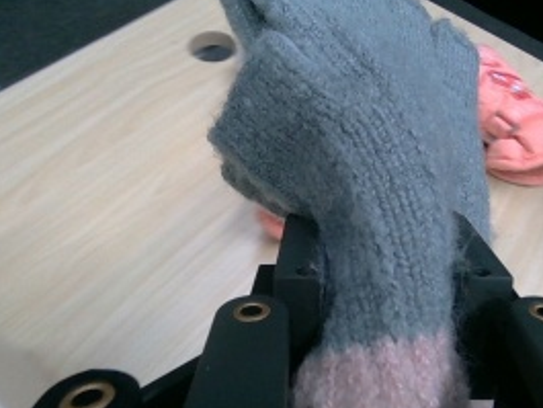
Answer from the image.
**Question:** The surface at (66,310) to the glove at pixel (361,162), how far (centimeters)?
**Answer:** 29.5cm.

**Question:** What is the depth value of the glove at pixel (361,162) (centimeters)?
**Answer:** 8.4cm.

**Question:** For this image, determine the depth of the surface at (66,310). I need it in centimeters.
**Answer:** 32.2cm.

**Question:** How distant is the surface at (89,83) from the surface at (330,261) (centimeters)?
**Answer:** 41.1cm.

